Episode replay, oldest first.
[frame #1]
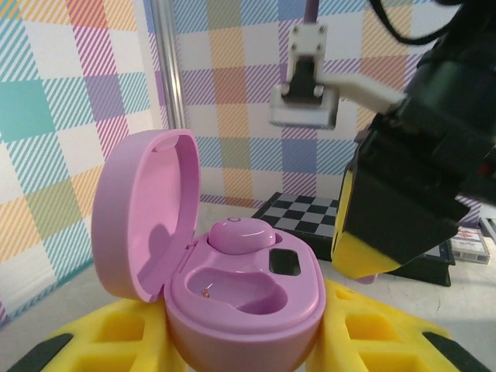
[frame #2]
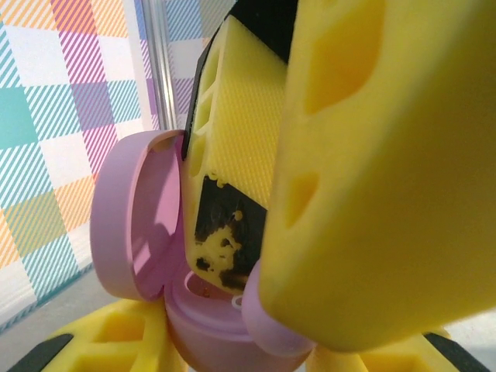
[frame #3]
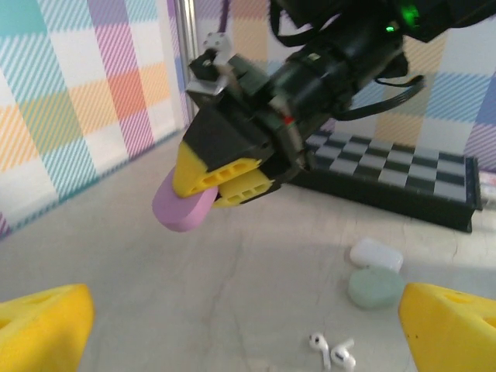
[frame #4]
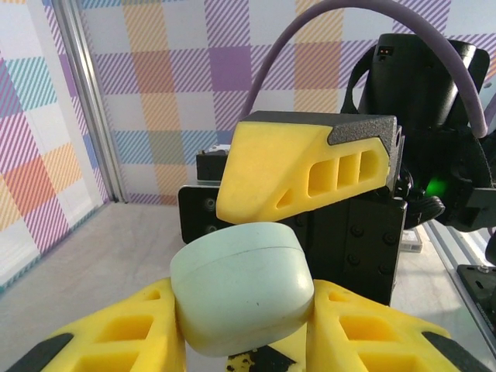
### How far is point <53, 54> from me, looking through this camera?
Approximately 621 millimetres

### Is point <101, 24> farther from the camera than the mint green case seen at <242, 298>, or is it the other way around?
Point <101, 24>

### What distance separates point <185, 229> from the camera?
Approximately 196 millimetres

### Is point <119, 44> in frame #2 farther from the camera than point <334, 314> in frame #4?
Yes

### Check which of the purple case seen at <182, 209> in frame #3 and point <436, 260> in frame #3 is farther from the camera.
Point <436, 260> in frame #3

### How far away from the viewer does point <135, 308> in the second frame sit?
Approximately 69 millimetres

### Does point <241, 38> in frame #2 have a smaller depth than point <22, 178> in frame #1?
Yes

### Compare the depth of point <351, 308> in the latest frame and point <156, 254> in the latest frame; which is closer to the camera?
Point <351, 308> in the latest frame

